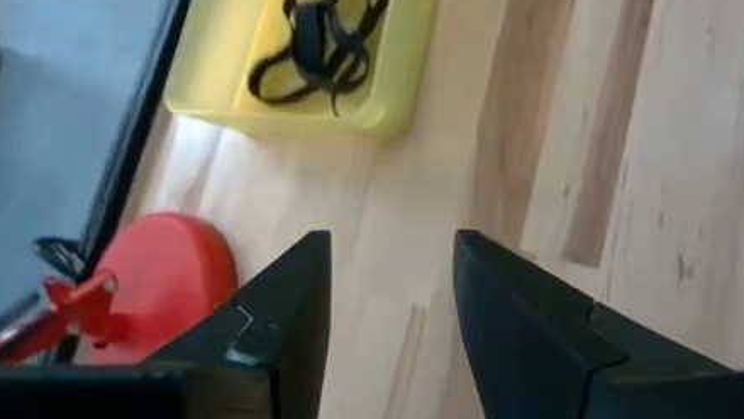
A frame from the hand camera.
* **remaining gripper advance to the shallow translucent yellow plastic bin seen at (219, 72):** 36 cm.
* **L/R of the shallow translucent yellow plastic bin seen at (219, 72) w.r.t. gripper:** Left.
